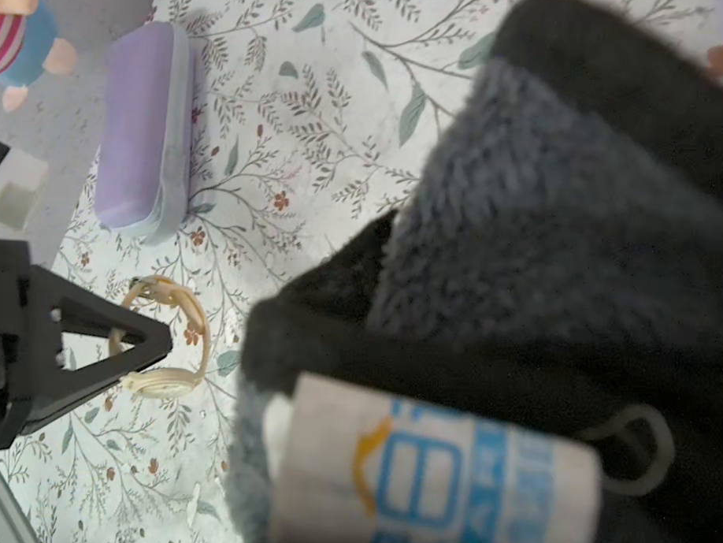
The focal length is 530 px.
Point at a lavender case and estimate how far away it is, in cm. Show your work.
Location: (144, 125)
Edge pixels: (136, 236), (160, 21)
Apparent size = √((160 - 136)² + (236 - 21)²) = 216 px
Real size ≈ 17.5 cm
Depth = focal length · real size / apparent size = 530 · 17.5 / 216 = 42.9 cm
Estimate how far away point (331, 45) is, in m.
0.392
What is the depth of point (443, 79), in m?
0.337
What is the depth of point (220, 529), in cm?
38.4
